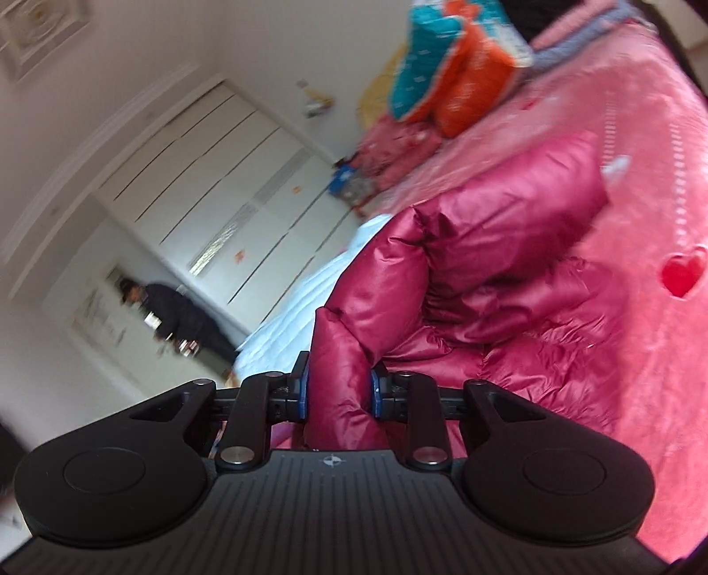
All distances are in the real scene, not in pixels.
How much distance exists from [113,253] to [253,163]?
4.907ft

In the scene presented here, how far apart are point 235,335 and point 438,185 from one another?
6.659ft

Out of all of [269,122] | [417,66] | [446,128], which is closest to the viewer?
[417,66]

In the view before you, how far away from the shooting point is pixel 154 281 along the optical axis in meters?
2.504

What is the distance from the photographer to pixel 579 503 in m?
0.037

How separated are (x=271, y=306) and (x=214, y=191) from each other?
1028 mm

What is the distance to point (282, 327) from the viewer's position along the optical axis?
525mm

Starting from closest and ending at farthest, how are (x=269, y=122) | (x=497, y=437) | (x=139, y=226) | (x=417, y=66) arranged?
(x=497, y=437) → (x=417, y=66) → (x=139, y=226) → (x=269, y=122)

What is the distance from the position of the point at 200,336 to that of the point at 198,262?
0.543 metres

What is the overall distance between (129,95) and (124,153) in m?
0.505

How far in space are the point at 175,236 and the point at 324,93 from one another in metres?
1.554

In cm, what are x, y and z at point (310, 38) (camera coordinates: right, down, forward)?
(-21.4, -165.4, 173.9)

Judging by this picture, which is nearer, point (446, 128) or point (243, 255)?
point (446, 128)

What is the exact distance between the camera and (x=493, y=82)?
2.871ft

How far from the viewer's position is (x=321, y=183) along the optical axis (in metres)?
2.690

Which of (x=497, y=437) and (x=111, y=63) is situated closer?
(x=497, y=437)

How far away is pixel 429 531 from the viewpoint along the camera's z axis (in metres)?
0.040

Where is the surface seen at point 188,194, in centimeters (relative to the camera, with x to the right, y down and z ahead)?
(-121.8, -71.4, 232.1)

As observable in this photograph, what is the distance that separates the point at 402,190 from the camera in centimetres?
138.6

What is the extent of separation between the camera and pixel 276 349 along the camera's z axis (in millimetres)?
509

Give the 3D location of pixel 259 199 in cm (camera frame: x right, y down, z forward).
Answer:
(-65.8, -68.3, 250.0)

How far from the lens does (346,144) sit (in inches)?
96.28

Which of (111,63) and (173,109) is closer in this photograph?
(111,63)
